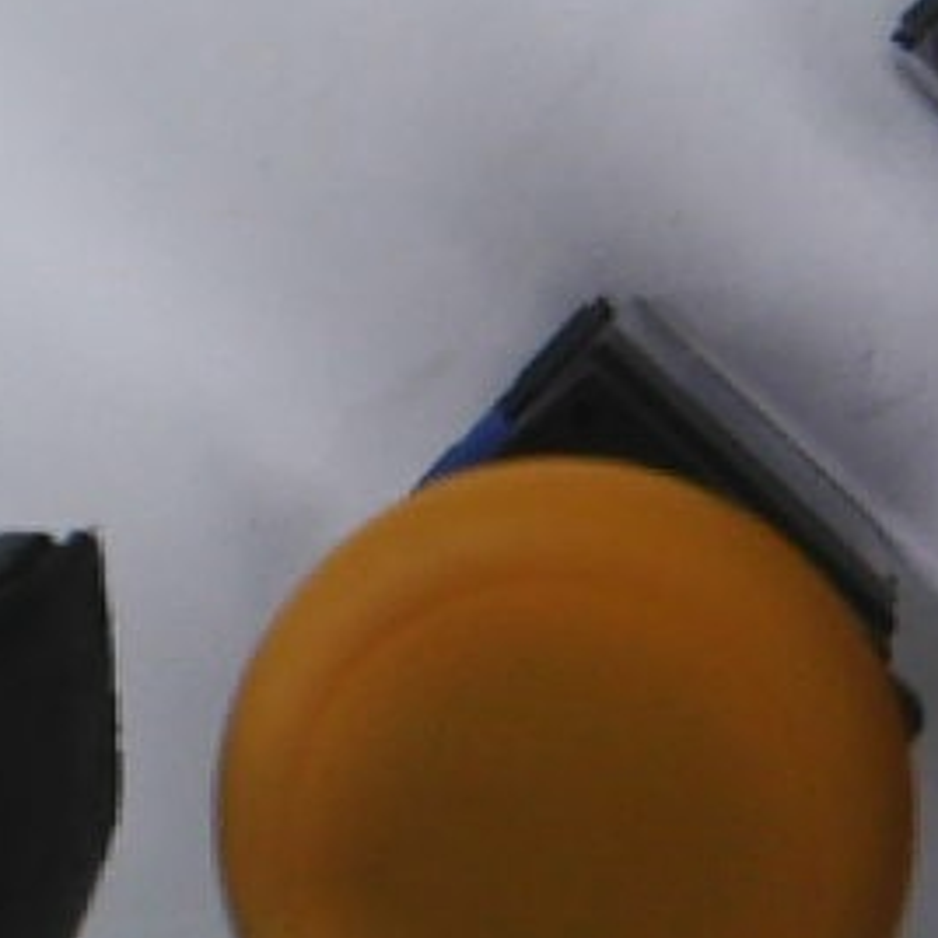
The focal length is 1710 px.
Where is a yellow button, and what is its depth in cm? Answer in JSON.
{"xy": [565, 768], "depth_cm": 9.0}
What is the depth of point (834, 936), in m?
0.091
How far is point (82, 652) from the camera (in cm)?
11.1
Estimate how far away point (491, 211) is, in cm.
16.6
